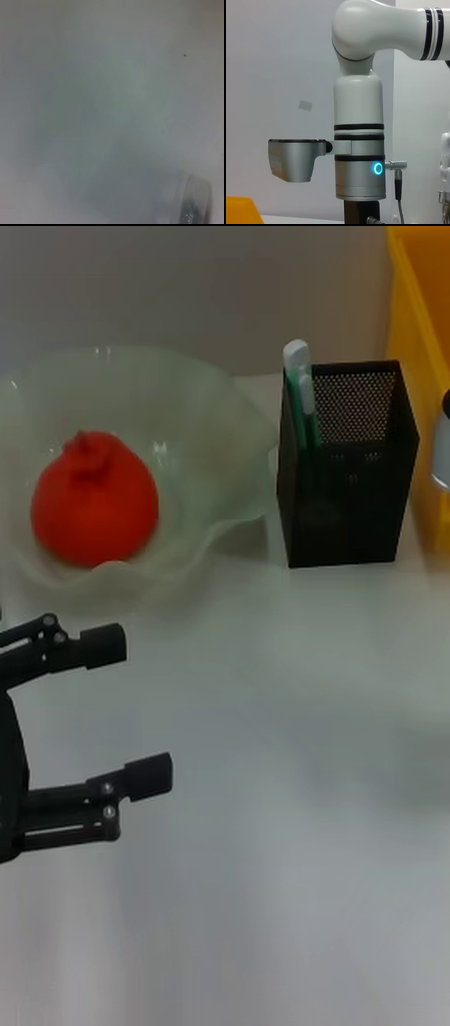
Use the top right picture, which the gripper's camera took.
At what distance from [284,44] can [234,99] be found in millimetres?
180

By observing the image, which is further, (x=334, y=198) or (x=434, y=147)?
(x=434, y=147)

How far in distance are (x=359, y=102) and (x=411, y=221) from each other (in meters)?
2.40

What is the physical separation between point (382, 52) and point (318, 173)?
1.054ft

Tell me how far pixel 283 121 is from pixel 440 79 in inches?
78.83

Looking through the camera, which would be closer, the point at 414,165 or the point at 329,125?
the point at 329,125

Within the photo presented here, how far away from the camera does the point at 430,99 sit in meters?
2.66

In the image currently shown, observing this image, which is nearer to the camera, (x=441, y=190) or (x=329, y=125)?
(x=329, y=125)

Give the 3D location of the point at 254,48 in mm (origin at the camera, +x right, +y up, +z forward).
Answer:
(-201, 153, 861)

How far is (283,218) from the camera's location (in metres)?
0.84

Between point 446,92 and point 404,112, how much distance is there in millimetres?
318

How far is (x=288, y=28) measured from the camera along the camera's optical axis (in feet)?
2.81

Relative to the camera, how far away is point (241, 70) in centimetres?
86.3

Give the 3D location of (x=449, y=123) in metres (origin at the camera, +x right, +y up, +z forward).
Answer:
(0.699, -0.070, 2.340)

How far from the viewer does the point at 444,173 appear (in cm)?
242.2

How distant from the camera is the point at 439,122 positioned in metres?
2.64

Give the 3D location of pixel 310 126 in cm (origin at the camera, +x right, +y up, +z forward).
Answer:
(-6.5, -3.5, 85.4)

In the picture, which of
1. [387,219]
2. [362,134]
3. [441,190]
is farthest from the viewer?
[441,190]

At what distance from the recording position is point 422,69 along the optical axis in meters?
2.67

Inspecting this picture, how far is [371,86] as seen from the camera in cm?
45.8

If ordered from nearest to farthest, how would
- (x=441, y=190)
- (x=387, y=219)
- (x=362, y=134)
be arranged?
(x=362, y=134) < (x=387, y=219) < (x=441, y=190)

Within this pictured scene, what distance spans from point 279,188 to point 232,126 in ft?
0.62

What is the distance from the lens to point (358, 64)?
0.46m
